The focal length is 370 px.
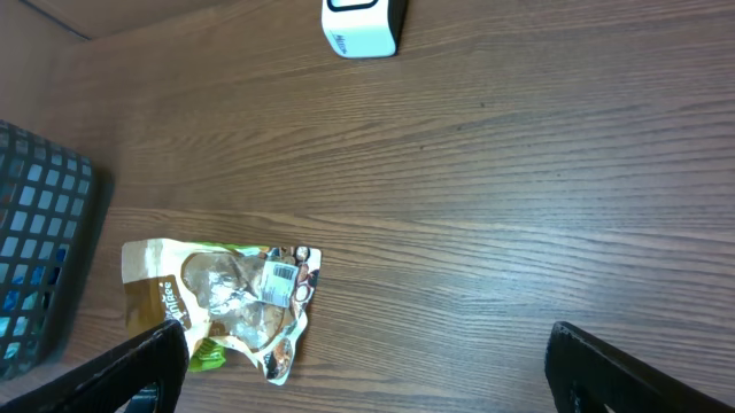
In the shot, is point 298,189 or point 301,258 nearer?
point 301,258

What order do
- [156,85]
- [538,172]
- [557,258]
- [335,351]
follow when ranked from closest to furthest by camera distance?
1. [557,258]
2. [538,172]
3. [335,351]
4. [156,85]

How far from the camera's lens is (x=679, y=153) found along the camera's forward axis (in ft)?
1.054

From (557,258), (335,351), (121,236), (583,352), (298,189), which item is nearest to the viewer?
(583,352)

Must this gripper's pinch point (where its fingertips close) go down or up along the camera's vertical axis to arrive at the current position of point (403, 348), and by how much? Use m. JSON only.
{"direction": "down", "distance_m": 0.111}

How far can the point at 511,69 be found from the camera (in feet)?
1.323

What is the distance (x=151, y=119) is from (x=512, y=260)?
2.069 ft

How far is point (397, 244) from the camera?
1.334 feet

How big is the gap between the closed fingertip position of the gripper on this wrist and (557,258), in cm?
30.3

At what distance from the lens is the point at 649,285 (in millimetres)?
307

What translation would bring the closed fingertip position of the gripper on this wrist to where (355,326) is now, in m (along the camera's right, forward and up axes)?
(-0.009, 0.309, -0.098)

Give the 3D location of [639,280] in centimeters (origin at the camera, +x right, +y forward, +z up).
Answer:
(23.2, 31.0, -6.4)

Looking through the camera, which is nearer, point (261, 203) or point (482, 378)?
point (482, 378)

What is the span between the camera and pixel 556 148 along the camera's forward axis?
36.4cm

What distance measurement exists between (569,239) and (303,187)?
30.4 centimetres

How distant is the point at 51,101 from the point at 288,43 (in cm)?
65.2

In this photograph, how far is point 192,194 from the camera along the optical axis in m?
0.561

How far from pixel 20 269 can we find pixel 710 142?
0.821 metres

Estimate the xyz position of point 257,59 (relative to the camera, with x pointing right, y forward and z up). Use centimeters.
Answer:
(-16.5, 57.6, 22.6)

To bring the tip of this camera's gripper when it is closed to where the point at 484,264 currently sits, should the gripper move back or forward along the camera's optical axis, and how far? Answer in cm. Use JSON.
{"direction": "forward", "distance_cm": 27.0}

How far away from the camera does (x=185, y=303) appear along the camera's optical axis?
42.9cm

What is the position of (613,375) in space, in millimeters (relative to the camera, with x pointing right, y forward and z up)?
(47, 69, -32)

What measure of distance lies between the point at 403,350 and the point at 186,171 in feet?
1.398

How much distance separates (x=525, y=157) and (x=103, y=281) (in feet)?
2.123

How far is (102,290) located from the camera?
592 mm

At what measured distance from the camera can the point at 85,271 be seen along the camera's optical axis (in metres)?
0.613

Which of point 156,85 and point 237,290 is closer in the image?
point 237,290
